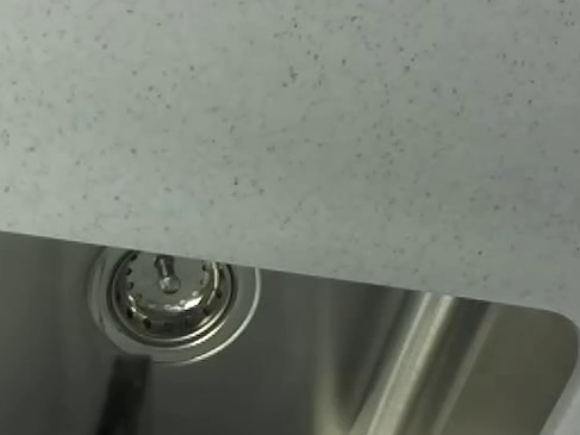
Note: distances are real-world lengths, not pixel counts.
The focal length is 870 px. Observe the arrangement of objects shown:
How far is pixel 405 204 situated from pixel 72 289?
0.258m

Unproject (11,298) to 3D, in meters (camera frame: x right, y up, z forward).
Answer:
(-0.181, -0.053, 0.553)

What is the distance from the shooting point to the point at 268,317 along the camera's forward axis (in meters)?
0.607

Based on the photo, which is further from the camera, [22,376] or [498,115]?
[22,376]

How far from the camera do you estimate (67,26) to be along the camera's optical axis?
33.3 cm

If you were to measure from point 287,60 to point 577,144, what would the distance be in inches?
5.68

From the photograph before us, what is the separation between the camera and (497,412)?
22.01 inches

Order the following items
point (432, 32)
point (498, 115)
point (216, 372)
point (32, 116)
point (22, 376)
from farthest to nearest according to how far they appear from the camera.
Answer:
point (216, 372)
point (22, 376)
point (498, 115)
point (432, 32)
point (32, 116)

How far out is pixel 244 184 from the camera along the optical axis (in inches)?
14.98

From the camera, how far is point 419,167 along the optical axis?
398mm

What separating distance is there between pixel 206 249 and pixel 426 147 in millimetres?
107

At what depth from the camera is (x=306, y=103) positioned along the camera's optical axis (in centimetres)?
37.1

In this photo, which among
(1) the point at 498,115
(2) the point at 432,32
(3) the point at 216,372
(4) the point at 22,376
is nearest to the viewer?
(2) the point at 432,32

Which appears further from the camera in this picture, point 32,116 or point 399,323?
point 399,323

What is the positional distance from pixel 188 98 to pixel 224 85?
1.5cm

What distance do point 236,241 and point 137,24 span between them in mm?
106

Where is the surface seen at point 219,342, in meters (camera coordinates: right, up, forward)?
(-0.050, -0.088, 0.606)

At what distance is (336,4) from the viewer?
356 mm

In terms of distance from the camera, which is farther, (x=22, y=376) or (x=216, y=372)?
(x=216, y=372)

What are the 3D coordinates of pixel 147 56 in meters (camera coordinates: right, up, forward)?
(-0.057, 0.063, 0.345)

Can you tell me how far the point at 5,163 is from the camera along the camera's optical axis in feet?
1.147

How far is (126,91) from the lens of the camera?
35.0cm

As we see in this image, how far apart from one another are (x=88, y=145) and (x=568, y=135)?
21.4 cm
